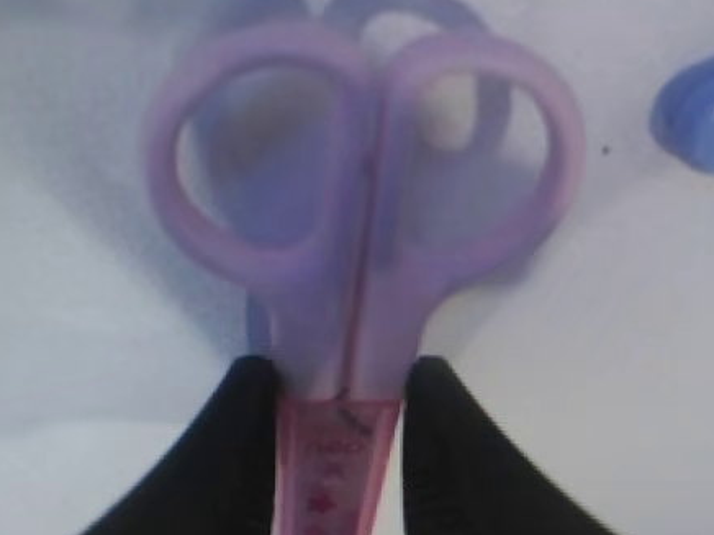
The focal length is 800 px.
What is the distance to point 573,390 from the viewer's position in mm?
143

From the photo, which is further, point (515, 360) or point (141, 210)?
point (515, 360)

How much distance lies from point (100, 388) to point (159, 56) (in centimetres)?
5.6

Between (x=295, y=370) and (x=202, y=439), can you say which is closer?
(x=202, y=439)

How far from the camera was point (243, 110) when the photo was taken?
105mm

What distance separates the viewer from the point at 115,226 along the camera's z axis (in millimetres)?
112

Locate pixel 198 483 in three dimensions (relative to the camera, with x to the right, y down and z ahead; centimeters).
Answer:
(-1.6, 2.2, 8.5)

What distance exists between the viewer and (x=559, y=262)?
0.127 meters

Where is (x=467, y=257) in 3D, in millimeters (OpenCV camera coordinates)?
(17, -2, 124)

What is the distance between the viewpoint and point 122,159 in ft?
0.349

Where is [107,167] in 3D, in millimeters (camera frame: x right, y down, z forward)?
(-34, -13, 107)

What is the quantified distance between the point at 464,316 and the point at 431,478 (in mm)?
38

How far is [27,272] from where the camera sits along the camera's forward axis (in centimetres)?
11.4

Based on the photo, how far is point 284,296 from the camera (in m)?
0.119

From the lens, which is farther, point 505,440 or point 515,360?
point 515,360

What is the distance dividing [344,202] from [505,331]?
3.8cm

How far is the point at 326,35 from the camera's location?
100mm

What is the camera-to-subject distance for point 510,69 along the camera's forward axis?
0.350 ft

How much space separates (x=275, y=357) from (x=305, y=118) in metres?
0.038

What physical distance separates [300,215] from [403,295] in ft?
0.070

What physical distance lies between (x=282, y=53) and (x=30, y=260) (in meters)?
0.047
